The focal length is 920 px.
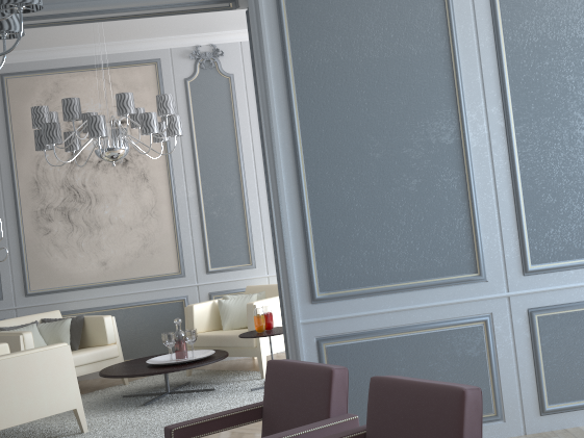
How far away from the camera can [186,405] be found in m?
6.11

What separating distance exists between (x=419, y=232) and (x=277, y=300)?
2769mm

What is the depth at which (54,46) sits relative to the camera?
7.73 metres

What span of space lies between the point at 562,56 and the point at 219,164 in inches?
161

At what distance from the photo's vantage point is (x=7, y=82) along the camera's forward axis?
7.84 meters

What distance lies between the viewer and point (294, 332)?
4.26 meters

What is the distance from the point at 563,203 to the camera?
4271mm

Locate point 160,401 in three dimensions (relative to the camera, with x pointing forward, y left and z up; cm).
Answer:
(639, 87, -122)

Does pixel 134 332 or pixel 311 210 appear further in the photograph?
pixel 134 332

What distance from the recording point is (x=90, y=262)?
25.8ft

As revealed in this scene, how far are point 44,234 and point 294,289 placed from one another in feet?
13.6

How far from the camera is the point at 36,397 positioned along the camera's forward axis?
5492 mm

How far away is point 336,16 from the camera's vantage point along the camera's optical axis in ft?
13.9

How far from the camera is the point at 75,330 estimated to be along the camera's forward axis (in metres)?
7.29

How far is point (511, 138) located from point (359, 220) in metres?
0.81

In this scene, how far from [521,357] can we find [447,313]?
41 centimetres

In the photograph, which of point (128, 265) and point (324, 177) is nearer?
point (324, 177)

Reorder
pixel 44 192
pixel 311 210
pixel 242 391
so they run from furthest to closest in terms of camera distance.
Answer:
1. pixel 44 192
2. pixel 242 391
3. pixel 311 210

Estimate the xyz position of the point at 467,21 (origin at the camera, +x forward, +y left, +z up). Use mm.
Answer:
(4260, -826, 931)

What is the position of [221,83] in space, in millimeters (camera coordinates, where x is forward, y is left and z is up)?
(7872, 593, 1146)

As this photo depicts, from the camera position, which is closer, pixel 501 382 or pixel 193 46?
pixel 501 382

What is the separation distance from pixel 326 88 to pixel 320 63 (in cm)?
12

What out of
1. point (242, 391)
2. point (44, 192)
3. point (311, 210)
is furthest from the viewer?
point (44, 192)
